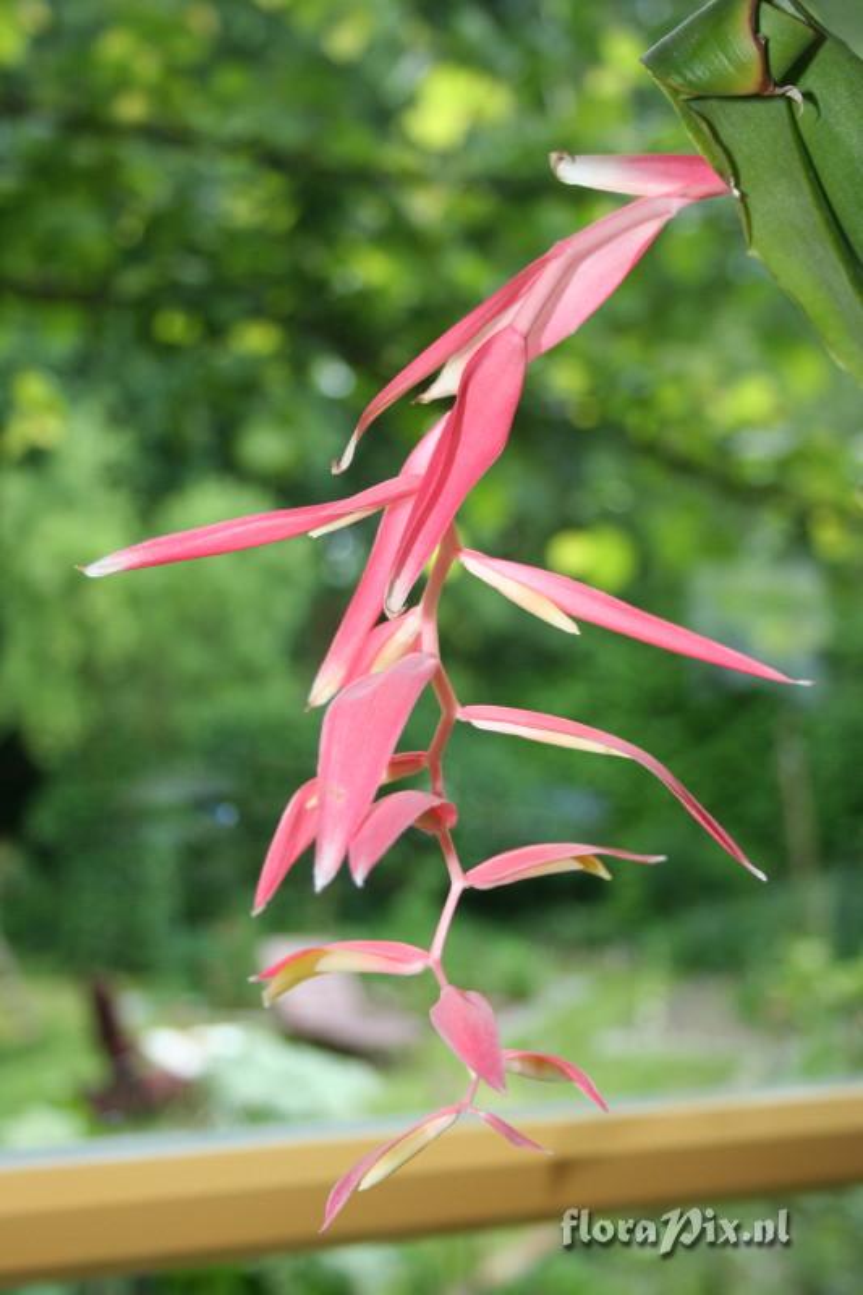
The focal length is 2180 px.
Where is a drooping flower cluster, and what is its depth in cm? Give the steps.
Pixel: (408, 640)
Endpoints: (327, 1222), (562, 154)
Span in the image = √((562 - 327)² + (1222 - 154)²) = 1094 px
Actual span ≈ 26.0 cm
Distance from the camera = focal length × actual span / span in the image = 2180 × 26.0 / 1094 = 51.8 cm
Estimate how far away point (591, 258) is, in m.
0.533
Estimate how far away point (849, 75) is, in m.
0.523
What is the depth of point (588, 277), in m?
0.535
